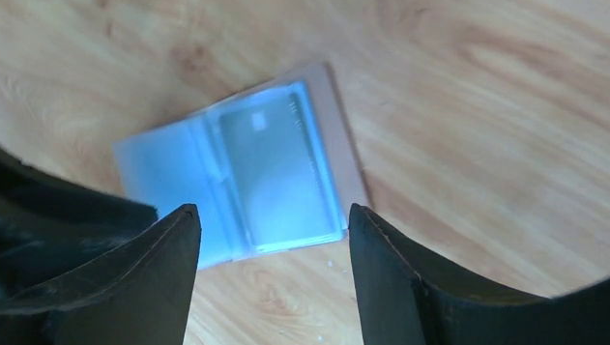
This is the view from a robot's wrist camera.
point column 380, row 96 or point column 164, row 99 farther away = point column 164, row 99
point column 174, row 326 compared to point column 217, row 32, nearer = point column 174, row 326
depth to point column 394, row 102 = 231 mm
